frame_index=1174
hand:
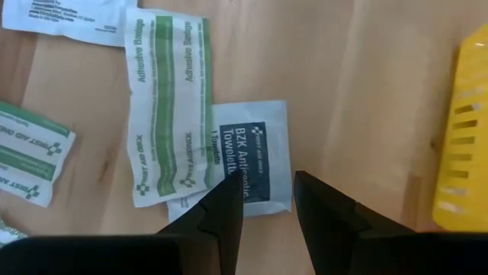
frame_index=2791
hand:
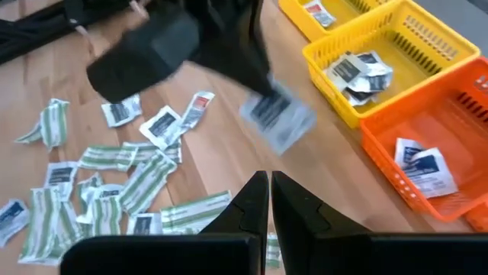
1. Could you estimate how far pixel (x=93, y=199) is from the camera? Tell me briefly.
12.2 in or so.
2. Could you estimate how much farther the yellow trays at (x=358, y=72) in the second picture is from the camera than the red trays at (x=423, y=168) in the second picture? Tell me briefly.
By about 1.8 in.
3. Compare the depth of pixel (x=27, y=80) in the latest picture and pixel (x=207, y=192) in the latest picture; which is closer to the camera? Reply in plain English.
Pixel (x=207, y=192) in the latest picture, by the look of it.
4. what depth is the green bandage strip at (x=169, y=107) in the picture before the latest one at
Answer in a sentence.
The green bandage strip at (x=169, y=107) in the picture before the latest one sits about 4.2 in away.
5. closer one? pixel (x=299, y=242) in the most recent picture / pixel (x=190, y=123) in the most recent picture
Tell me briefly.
Going with pixel (x=299, y=242) in the most recent picture.
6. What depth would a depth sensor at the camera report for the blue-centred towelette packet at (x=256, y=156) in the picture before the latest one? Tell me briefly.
I'd estimate 4.4 in.
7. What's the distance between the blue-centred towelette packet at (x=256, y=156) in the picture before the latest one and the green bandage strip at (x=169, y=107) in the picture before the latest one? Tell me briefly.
Approximately 1.7 in.
